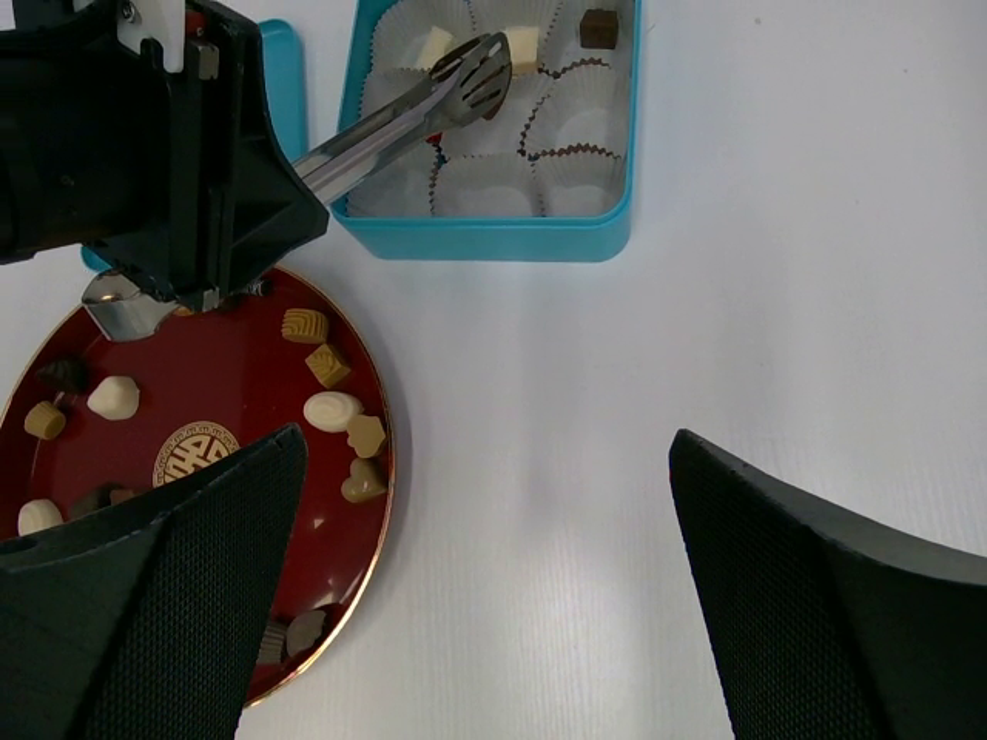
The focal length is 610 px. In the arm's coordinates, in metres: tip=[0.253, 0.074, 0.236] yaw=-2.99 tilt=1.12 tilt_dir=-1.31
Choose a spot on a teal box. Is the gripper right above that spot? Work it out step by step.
Teal box: pixel (515, 239)
Spot straight below the gripper: (574, 484)
Error right in the picture ≈ -0.028 m
Error up in the picture ≈ 0.143 m
Picture right, in the arm's axes = (cos(yaw), sin(yaw)) = (cos(-2.99), sin(-2.99)) = (-0.989, -0.151)
Picture up, in the arm's axes = (-sin(yaw), cos(yaw)) = (0.151, -0.989)
Move = error right * picture right + error up * picture up = -0.028 * (-0.989, -0.151) + 0.143 * (0.151, -0.989) = (0.049, -0.137) m
Goal = tip + move = (0.253, 0.074) + (0.049, -0.137) = (0.302, -0.063) m
Length of the move = sqrt(0.049^2 + (-0.137)^2) = 0.145 m
Lined up (within 0.02 m)? 0.145 >= 0.02, so no
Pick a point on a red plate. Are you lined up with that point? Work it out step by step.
Red plate: pixel (218, 369)
Spot straight below the gripper: (574, 484)
Error right in the picture ≈ -0.247 m
Error up in the picture ≈ 0.080 m
Picture right, in the arm's axes = (cos(yaw), sin(yaw)) = (cos(-2.99), sin(-2.99)) = (-0.989, -0.151)
Picture up, in the arm's axes = (-sin(yaw), cos(yaw)) = (0.151, -0.989)
Move = error right * picture right + error up * picture up = -0.247 * (-0.989, -0.151) + 0.080 * (0.151, -0.989) = (0.256, -0.042) m
Goal = tip + move = (0.253, 0.074) + (0.256, -0.042) = (0.509, 0.032) m
Length of the move = sqrt(0.256^2 + (-0.042)^2) = 0.259 m
Lined up (within 0.02 m)? 0.259 >= 0.02, so no
